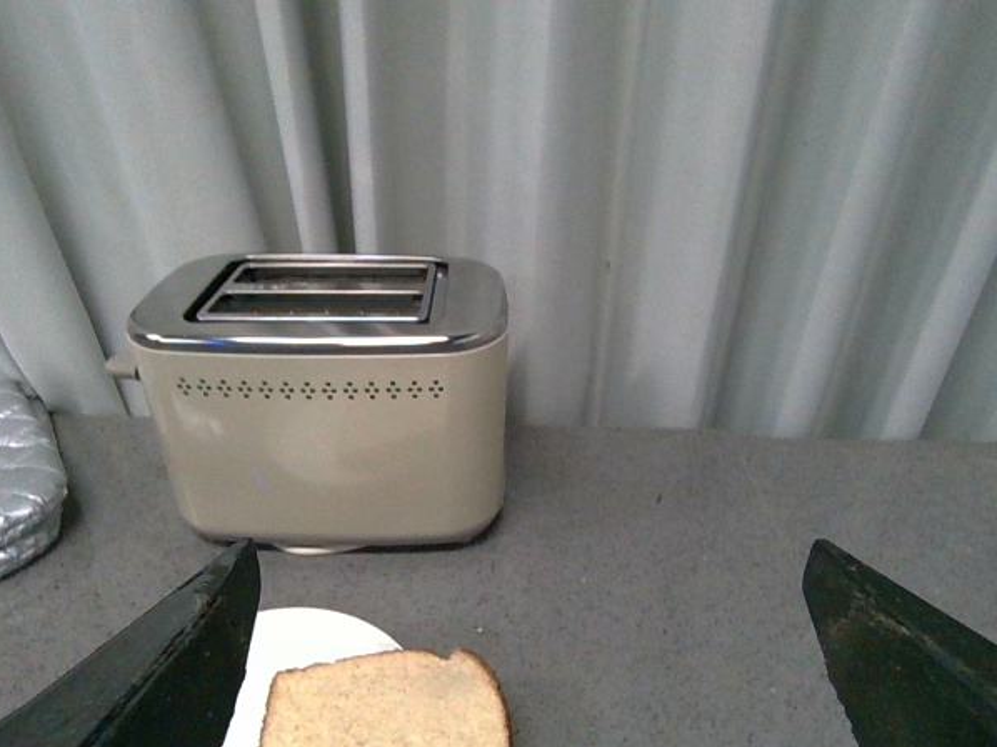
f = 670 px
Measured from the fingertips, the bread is 29 cm away.
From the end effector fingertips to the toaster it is 33 cm.
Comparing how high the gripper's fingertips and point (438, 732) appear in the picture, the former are higher.
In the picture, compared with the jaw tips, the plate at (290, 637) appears lower.
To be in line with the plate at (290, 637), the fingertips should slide 12 cm left.
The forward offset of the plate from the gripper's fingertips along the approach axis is 21 cm.
